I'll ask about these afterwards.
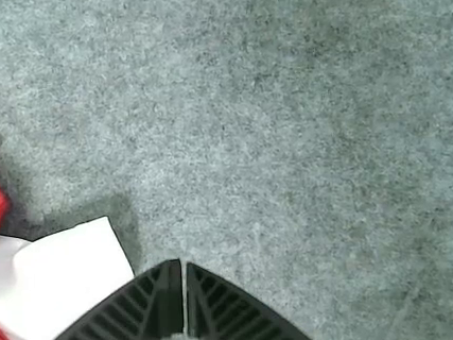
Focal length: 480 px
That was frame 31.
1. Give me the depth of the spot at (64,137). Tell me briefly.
24.4 cm.
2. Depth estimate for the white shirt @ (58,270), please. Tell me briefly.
It's roughly 21.8 cm from the lens.
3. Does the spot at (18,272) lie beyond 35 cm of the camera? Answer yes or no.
no
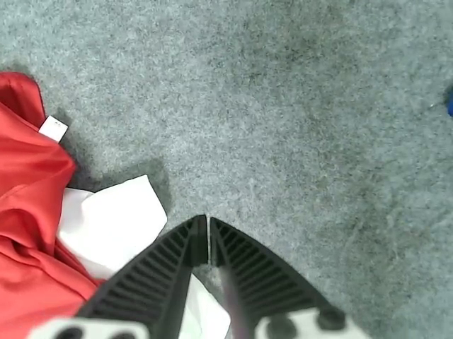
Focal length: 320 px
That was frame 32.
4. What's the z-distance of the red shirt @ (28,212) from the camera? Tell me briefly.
19.1 cm or so.
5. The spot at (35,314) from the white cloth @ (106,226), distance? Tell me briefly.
6.2 cm or so.
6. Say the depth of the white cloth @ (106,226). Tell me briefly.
21.0 cm.
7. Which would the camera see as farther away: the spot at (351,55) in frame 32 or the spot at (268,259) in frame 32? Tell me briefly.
the spot at (351,55) in frame 32
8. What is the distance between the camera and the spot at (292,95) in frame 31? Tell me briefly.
Approximately 23.7 cm.
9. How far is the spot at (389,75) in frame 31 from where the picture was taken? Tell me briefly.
The depth is 23.4 cm.
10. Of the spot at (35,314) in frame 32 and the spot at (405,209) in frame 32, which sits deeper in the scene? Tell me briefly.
The spot at (405,209) in frame 32, it's more distant.
